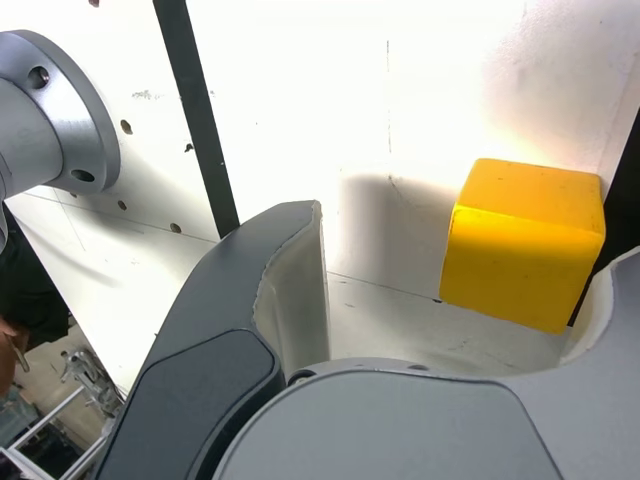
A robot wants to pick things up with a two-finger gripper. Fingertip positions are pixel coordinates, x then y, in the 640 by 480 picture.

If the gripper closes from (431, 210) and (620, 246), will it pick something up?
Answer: Yes

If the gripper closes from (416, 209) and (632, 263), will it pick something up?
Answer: Yes

